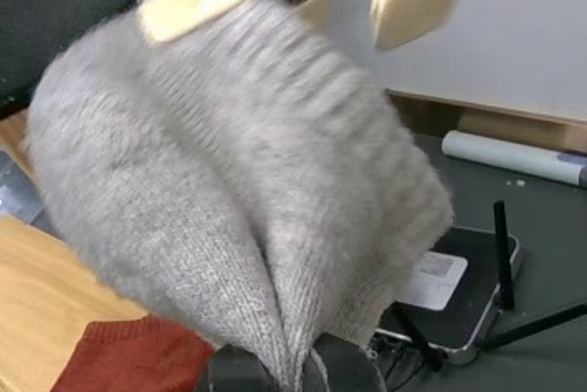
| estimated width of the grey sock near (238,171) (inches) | 2.8 |
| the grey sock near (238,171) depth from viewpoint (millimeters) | 104 |
